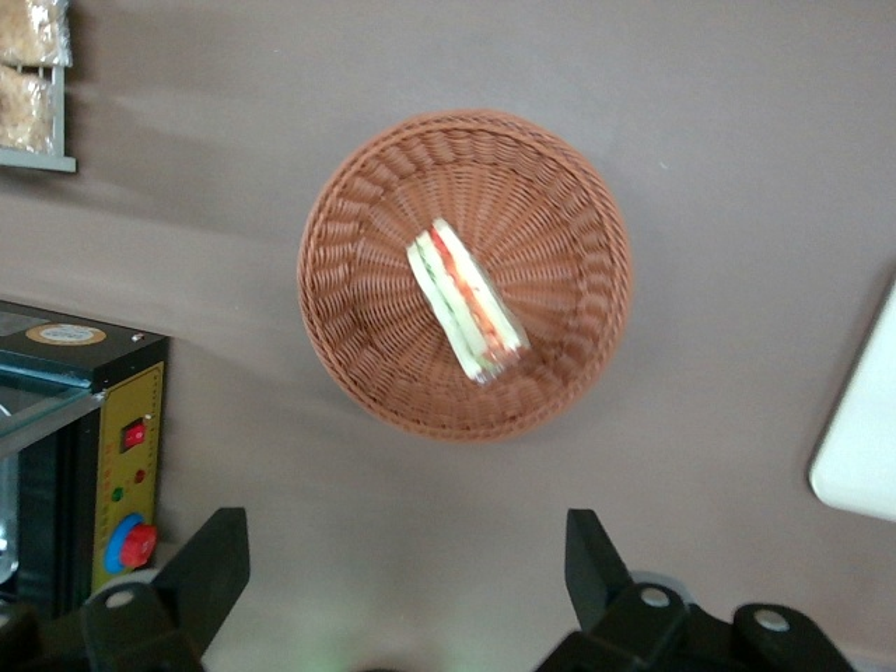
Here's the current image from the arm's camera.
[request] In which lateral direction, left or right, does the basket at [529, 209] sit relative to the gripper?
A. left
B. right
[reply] B
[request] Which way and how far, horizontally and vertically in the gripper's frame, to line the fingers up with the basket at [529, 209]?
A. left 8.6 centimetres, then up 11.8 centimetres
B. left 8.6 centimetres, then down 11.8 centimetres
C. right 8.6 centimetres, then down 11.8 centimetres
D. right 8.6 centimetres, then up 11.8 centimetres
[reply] D
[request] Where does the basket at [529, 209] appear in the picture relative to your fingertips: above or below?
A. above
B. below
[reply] A
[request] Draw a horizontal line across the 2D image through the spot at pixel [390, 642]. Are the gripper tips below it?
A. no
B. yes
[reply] A
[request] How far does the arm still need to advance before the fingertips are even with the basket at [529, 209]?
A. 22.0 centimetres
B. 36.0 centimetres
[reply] B
